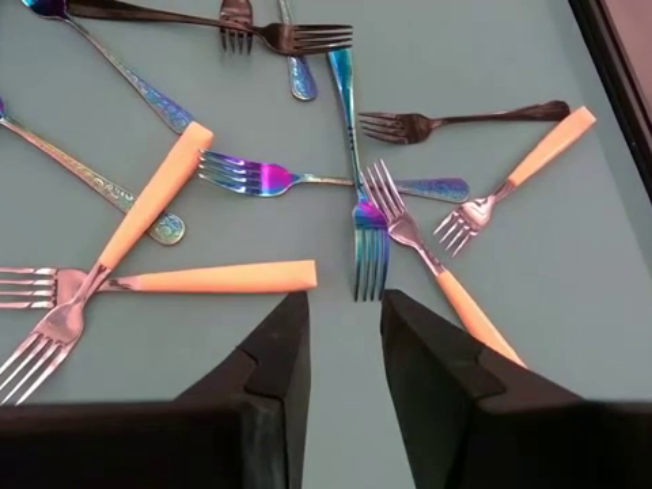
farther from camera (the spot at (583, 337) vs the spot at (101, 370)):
The spot at (583, 337).
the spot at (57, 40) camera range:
29.1 centimeters.
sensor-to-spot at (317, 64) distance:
34.4 centimeters.
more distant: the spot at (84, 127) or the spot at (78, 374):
The spot at (84, 127).
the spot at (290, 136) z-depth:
32.1 centimeters.
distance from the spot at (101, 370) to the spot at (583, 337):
33.9 centimeters.
